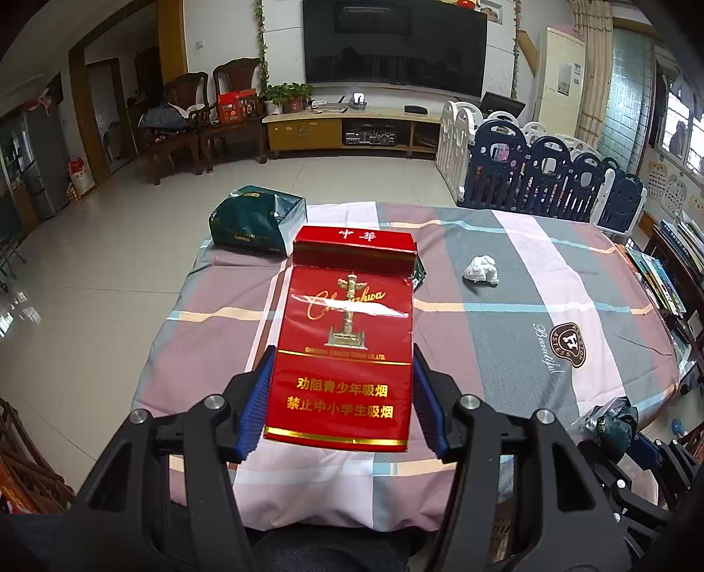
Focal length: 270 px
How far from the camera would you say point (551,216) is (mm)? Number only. 1413
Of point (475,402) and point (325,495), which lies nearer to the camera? point (475,402)
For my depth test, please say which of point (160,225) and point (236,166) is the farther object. point (236,166)
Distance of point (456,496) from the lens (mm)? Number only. 44
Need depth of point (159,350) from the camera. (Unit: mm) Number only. 295
